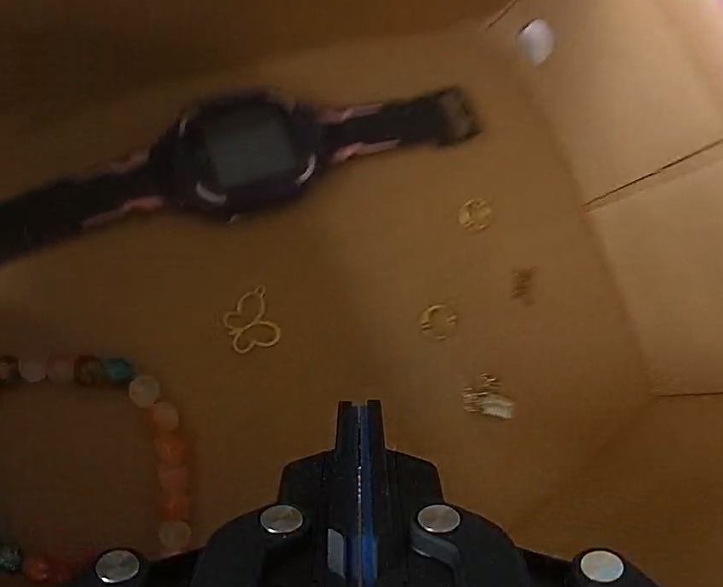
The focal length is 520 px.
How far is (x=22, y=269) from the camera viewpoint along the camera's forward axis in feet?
0.452

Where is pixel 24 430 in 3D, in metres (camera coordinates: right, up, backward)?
(-0.101, -0.041, -0.130)

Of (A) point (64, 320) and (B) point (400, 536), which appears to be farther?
(A) point (64, 320)

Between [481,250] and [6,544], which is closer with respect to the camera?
[6,544]

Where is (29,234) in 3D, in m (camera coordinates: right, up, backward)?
(-0.103, 0.018, -0.138)

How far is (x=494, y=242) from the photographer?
8.10 inches

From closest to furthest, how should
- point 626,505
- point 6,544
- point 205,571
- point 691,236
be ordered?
point 205,571, point 6,544, point 626,505, point 691,236

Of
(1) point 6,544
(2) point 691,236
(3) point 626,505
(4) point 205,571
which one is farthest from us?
(2) point 691,236

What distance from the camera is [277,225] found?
0.566 ft

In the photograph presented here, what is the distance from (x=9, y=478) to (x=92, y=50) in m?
0.130

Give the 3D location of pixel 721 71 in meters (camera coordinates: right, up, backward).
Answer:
(0.131, 0.080, -0.144)

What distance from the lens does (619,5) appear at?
0.167m

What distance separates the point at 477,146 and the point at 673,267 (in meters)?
0.102

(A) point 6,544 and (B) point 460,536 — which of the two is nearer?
(B) point 460,536

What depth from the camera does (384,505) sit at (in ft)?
0.276

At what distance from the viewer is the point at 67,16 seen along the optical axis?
4.22 inches

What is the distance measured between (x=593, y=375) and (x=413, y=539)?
169mm

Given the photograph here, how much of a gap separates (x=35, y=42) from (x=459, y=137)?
0.160 metres

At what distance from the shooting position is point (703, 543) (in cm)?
11.9

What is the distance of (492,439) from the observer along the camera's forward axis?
19.0 centimetres

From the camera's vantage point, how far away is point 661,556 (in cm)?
12.4

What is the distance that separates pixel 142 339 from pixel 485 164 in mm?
151

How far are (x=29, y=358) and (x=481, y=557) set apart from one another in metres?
0.136
